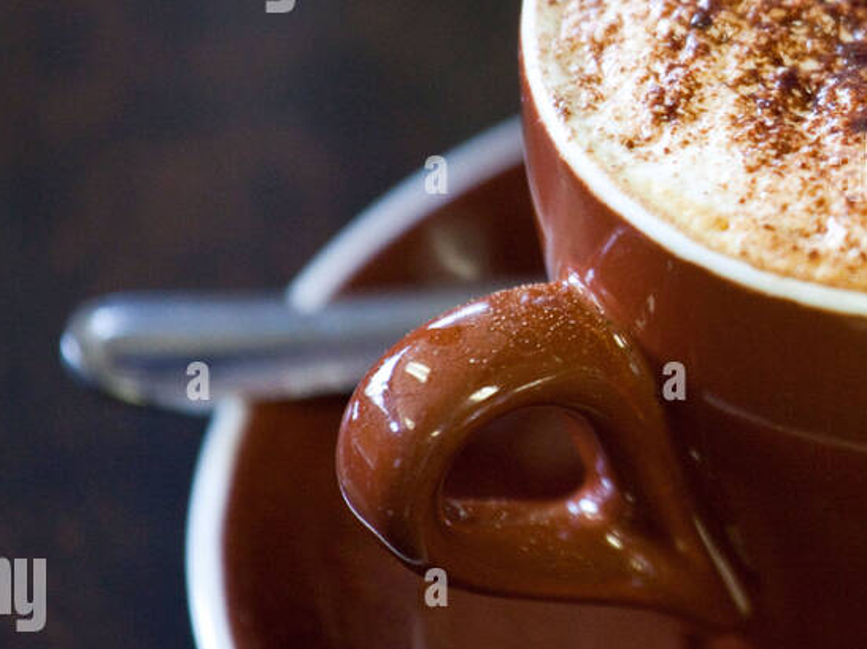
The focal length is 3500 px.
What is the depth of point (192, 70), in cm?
43.2
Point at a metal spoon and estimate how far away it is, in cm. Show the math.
Position in the image: (240, 341)
Opposite edges: (62, 357), (500, 283)
Size in the image = √((500 - 62)² + (357 - 283)²) = 444 px
Actual size ≈ 4.6 cm
Distance = focal length · actual size / size in the image = 3500 · 4.6 / 444 = 36.3 cm
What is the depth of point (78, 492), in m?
0.38
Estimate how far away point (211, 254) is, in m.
0.41
